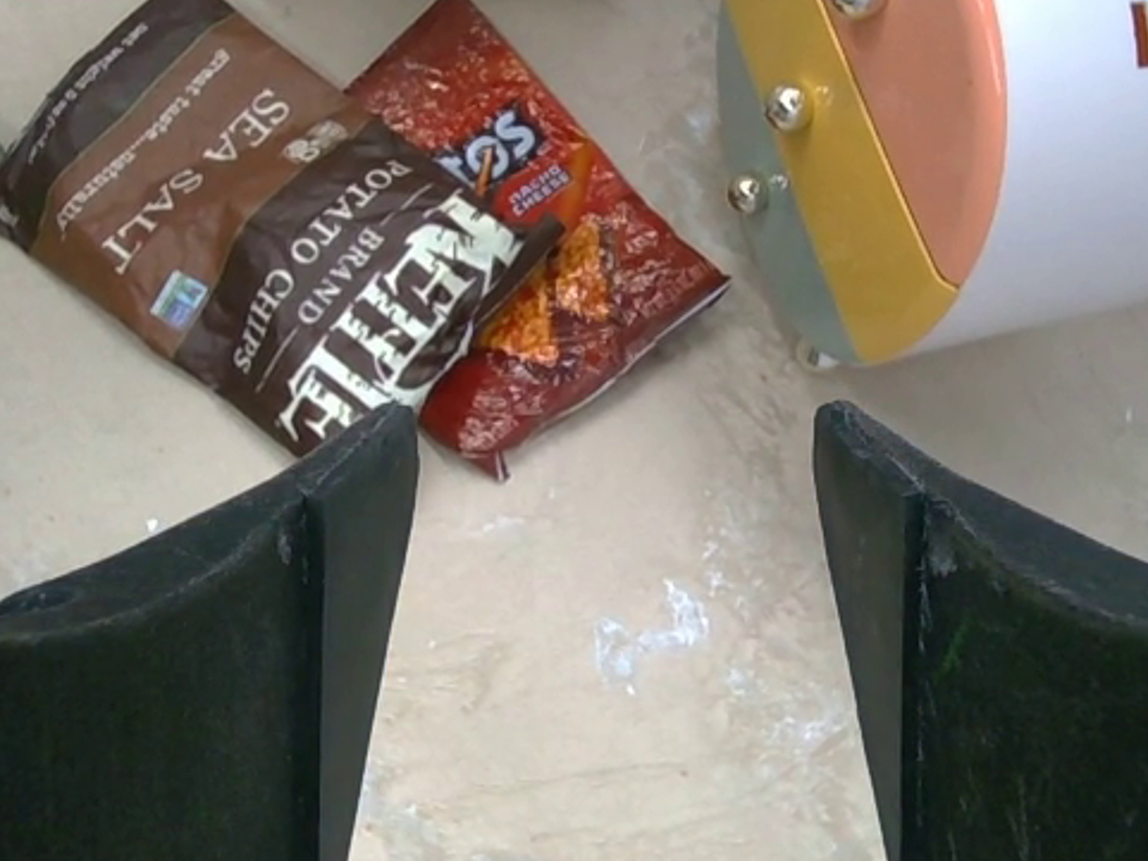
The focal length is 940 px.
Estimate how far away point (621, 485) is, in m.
0.476
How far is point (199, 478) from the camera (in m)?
0.451
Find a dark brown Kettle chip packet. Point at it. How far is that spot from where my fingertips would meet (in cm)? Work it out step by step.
Where the fingertips would meet: at (615, 419), depth ≈ 15.0 cm
Dark brown Kettle chip packet: at (285, 249), depth ≈ 44.8 cm
Ahead = object depth − fingertip depth = 44.8 − 15.0 = 29.8 cm
Right of the fingertips ≈ -16.0 cm
Down from the fingertips ≈ -5.0 cm
Total distance = √(ahead² + right² + down²) = √(29.8² + (-16.0)² + (-5.0)²) = 34.2 cm
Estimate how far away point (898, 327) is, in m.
0.378
